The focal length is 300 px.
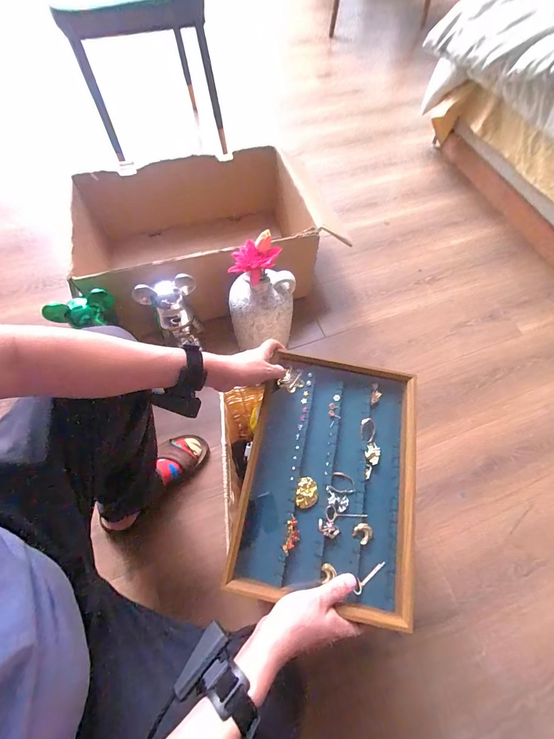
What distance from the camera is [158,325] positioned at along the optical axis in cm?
75.6

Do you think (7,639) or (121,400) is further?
(121,400)

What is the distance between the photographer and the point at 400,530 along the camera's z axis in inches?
17.29

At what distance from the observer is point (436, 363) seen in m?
0.911

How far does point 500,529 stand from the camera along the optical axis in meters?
0.724

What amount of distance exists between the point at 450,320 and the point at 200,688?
105.0 centimetres

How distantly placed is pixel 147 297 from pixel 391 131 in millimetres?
1482

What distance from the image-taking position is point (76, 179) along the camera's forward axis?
0.819 metres

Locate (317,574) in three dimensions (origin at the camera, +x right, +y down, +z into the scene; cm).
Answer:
(5.7, 28.6, 41.9)

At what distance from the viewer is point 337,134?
4.453ft

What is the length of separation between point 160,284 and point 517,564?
3.455ft

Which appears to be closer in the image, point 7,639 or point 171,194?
point 7,639

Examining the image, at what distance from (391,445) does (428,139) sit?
5.193ft

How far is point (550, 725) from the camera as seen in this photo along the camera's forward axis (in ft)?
1.909

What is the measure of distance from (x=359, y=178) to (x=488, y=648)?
1.517 m

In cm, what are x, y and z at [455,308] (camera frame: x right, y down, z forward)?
(59.1, -20.0, 100.0)

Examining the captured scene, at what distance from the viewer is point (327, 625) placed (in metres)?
0.355

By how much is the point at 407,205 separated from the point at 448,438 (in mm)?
914

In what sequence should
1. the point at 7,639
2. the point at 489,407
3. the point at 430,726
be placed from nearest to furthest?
the point at 7,639
the point at 430,726
the point at 489,407

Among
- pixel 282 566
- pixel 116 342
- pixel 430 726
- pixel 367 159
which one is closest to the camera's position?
pixel 116 342

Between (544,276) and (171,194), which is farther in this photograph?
(544,276)

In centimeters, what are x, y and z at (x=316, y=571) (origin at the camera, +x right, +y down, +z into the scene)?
(5.5, 28.3, 42.0)

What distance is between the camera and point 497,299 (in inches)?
40.50
